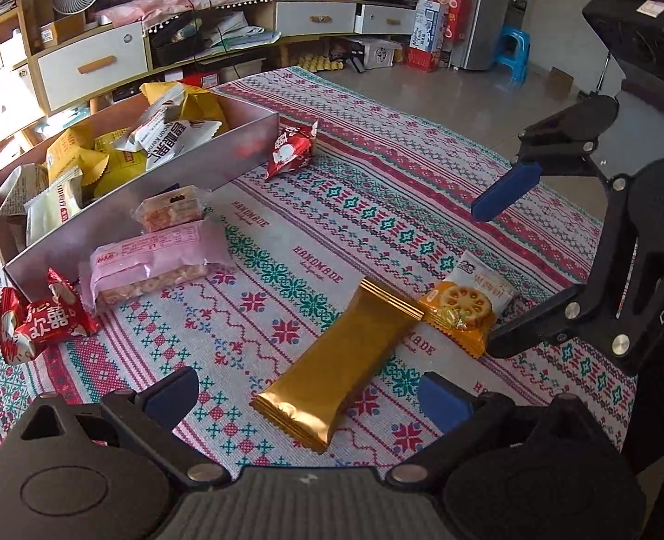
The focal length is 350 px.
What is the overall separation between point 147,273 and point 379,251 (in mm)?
149

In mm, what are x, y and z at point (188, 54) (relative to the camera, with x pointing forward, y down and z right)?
(976, -775, -486)

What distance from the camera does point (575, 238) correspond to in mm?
278

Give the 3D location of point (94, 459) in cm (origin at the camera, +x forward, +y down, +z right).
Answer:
(4.8, 3.6, -4.6)

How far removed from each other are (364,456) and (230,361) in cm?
8.3

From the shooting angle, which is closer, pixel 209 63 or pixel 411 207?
pixel 411 207

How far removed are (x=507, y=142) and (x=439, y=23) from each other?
91.0 cm

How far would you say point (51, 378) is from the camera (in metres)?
0.15

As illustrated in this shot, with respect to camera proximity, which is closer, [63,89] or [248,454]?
[248,454]

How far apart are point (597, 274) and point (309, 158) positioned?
0.24 metres

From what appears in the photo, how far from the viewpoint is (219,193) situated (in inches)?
10.50

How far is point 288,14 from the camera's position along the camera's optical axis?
113.4 centimetres

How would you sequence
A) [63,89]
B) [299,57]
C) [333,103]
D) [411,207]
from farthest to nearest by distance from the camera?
1. [299,57]
2. [63,89]
3. [333,103]
4. [411,207]

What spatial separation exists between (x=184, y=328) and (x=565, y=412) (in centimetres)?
18.2

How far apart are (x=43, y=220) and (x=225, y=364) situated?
0.18 m

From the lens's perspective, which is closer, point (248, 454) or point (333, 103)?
point (248, 454)

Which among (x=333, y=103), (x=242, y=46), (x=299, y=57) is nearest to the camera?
(x=333, y=103)

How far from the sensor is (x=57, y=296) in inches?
6.16

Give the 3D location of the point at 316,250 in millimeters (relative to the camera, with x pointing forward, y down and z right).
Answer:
(231, -13, -10)

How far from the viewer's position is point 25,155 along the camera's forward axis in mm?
240

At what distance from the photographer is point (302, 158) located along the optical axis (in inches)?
10.98

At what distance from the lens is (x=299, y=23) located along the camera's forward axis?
119.8cm

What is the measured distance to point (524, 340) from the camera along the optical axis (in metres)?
0.13
